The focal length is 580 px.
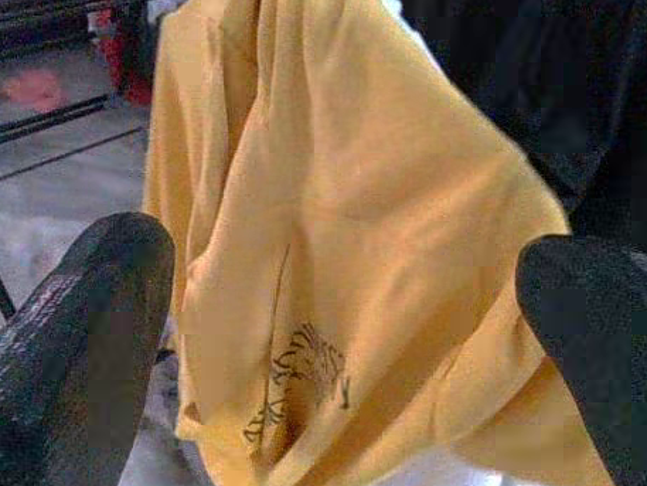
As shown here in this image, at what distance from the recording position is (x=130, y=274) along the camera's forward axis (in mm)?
79

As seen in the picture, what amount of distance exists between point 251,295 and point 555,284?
265mm

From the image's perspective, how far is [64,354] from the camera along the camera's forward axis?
6.3 cm

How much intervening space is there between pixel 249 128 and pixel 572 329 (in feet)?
0.73

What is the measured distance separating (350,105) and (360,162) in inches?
1.13

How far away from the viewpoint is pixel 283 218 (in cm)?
31.6

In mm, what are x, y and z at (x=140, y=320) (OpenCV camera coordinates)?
(-26, 11, 84)

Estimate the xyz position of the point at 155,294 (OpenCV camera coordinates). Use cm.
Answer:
(-2.6, 0.8, 8.9)

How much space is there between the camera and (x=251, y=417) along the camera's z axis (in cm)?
40.3

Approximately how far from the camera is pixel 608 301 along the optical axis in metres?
0.08

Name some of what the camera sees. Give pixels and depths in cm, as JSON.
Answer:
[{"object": "yellow garment", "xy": [327, 235], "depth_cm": 31.6}]

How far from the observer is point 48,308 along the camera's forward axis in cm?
6.9

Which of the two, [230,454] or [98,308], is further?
[230,454]

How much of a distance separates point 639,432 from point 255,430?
1.180 feet

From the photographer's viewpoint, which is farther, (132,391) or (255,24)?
(255,24)

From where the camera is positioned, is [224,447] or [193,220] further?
[224,447]

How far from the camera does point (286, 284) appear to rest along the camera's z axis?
0.34 m

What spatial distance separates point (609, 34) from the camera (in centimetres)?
49.0
